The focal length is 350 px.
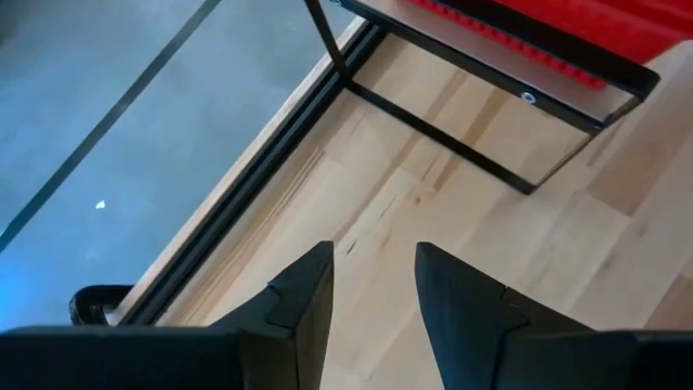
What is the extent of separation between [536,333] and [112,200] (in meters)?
1.712

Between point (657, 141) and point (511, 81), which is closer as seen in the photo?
point (511, 81)

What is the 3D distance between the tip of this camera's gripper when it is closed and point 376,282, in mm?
201

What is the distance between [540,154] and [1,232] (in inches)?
81.86

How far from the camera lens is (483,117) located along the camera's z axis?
323 millimetres

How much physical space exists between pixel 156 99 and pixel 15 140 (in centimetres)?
73.7

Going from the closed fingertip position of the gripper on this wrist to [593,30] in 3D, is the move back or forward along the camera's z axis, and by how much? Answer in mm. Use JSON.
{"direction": "forward", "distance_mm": 25}

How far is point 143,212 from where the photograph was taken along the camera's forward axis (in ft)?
4.563

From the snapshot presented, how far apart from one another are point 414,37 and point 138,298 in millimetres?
329

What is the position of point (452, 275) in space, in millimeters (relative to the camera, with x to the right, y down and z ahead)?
(24, 18, 81)

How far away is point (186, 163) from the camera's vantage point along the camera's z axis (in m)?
1.411

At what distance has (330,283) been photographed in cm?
9.3

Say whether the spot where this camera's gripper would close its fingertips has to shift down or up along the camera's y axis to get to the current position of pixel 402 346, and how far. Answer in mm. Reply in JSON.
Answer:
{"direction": "down", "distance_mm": 102}

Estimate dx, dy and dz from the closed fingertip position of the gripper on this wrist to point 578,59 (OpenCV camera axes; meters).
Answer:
(0.081, -0.075, 0.029)

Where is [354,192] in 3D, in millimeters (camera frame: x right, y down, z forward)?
(5, -6, 329)

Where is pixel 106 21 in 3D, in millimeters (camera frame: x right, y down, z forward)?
(-1204, -880, 1721)

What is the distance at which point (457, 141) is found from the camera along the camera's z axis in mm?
320

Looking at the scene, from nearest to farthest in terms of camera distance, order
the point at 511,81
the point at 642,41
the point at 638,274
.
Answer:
the point at 642,41 → the point at 511,81 → the point at 638,274

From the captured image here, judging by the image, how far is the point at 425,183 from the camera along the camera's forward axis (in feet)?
1.041

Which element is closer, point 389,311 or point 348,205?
point 389,311

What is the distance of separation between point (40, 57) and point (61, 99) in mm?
311

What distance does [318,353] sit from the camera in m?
0.079

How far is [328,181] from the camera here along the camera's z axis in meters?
0.337

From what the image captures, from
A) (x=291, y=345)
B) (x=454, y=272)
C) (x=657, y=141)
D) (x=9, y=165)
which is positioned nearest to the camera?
(x=291, y=345)

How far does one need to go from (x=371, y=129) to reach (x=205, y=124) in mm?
1282

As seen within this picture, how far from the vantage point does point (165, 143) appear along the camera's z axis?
4.785 ft
